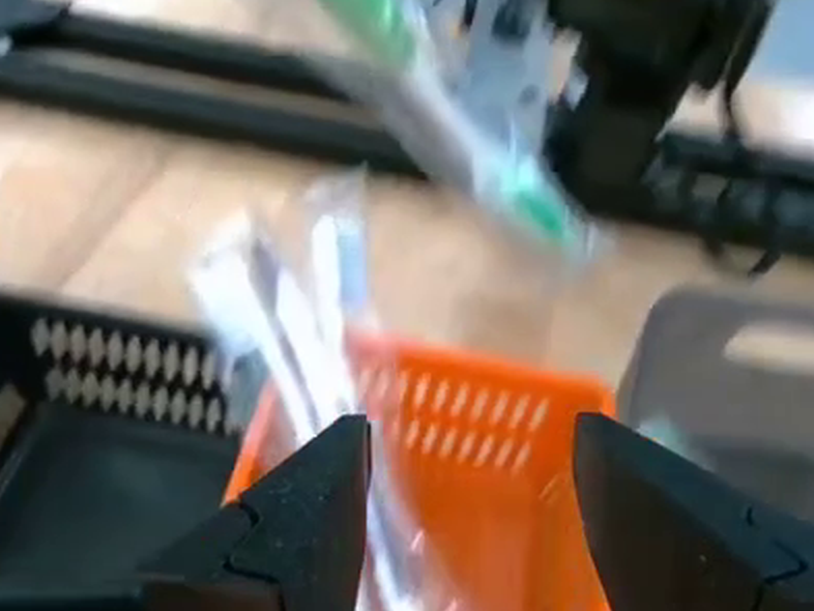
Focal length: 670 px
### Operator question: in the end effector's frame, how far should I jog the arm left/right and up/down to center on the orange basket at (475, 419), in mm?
right 14, down 59

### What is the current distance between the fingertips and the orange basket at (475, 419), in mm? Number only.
130

